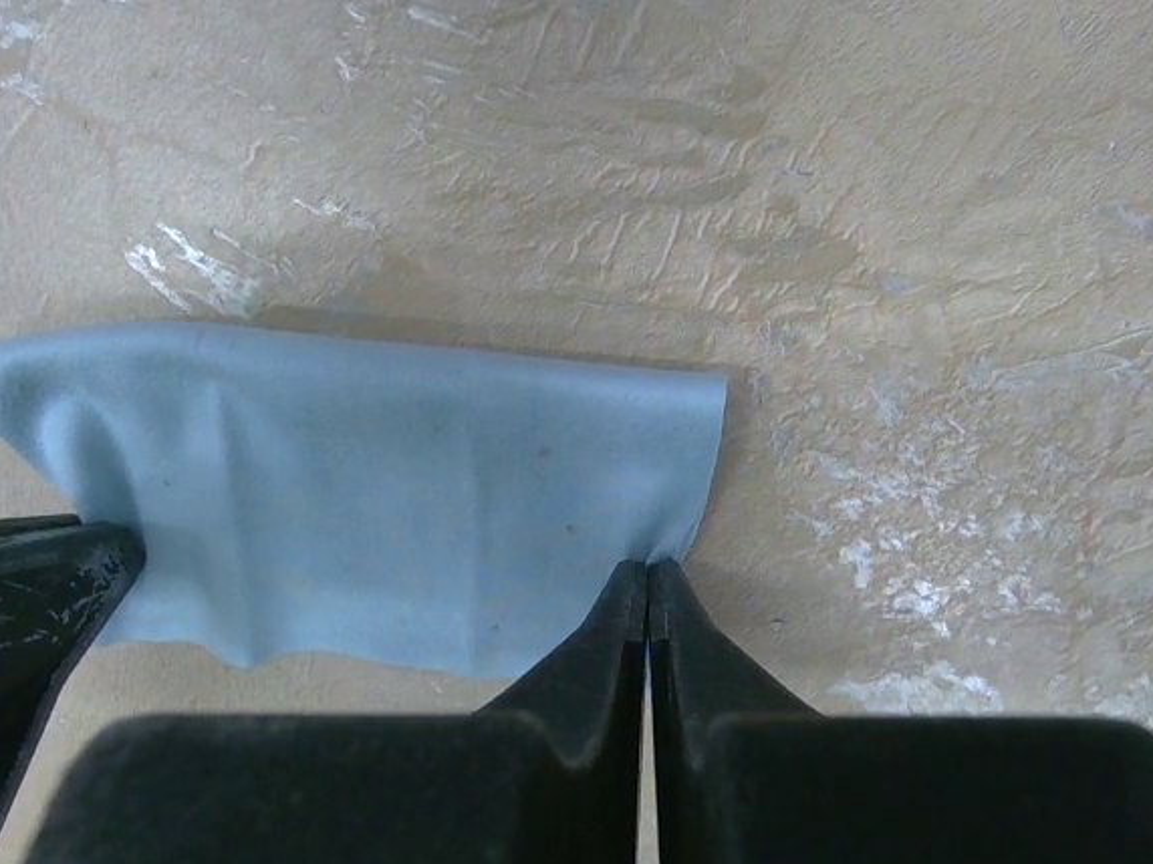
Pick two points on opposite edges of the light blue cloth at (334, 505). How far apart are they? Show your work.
Real span ≈ 12.4 cm
Edge pixels: (48, 477), (692, 541)
Span in pixels = sqrt((692 - 48)^2 + (541 - 477)^2) = 647 px
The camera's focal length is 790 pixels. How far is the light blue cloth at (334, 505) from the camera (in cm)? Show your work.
Distance from the camera = focal length * real span / span in pixels = 790 * 12.4 / 647 = 15.1 cm
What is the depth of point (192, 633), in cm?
16.2
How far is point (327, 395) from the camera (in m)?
0.14
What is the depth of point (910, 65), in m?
0.12
